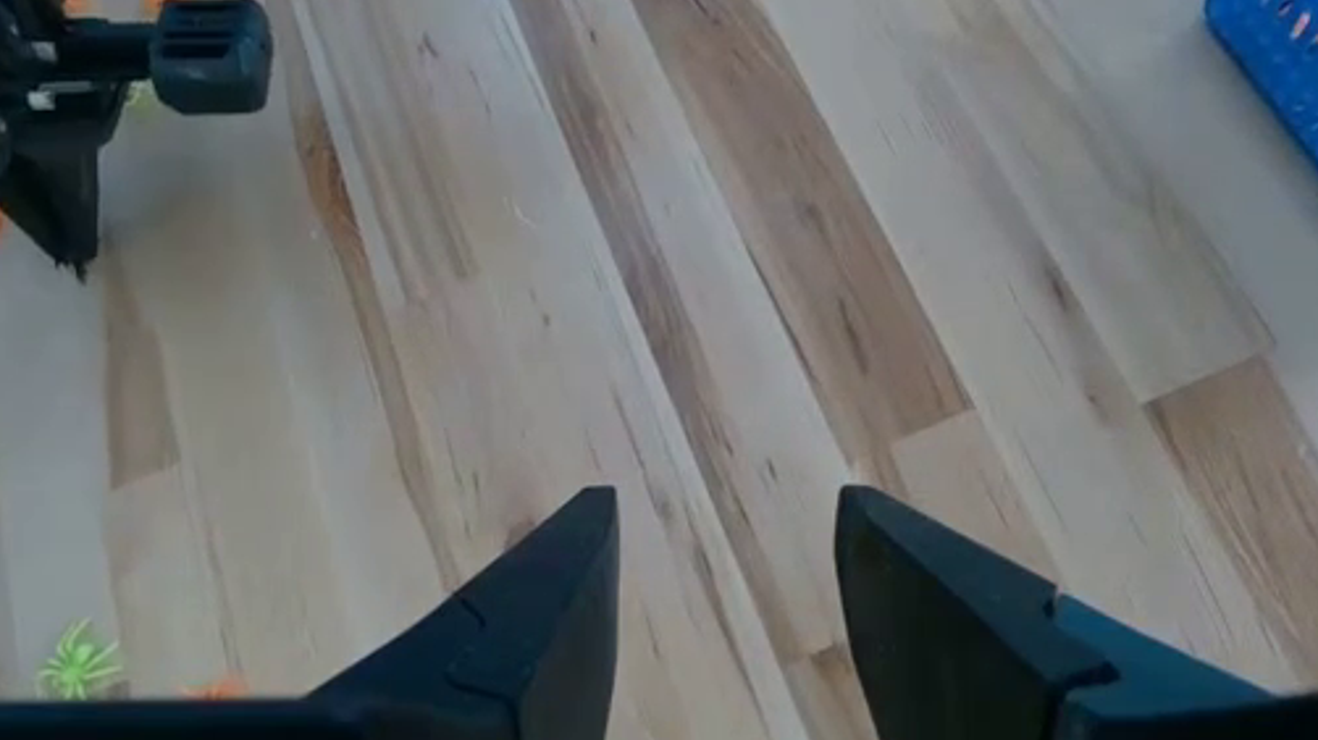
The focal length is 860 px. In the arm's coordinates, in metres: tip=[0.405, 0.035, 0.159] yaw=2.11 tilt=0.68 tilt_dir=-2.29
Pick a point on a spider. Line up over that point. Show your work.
Spider: pixel (80, 665)
Spot straight below the gripper: (823, 584)
Offset right in the picture ≈ -0.270 m
Offset up in the picture ≈ -0.028 m
Picture right, in the arm's axes = (cos(yaw), sin(yaw)) = (cos(2.11), sin(2.11)) = (-0.513, 0.858)
Picture up, in the arm's axes = (-sin(yaw), cos(yaw)) = (-0.858, -0.513)
Move = offset right · picture right + offset up · picture up = -0.270 · (-0.513, 0.858) + (-0.028) · (-0.858, -0.513) = (0.163, -0.217) m
Goal = tip + move = (0.405, 0.035) + (0.163, -0.217) = (0.568, -0.182) m
Distance to move = √(0.163² + (-0.217)²) = 0.271 m
Lined up before the move (within 0.02 m)? 0.271 ≥ 0.02, so no
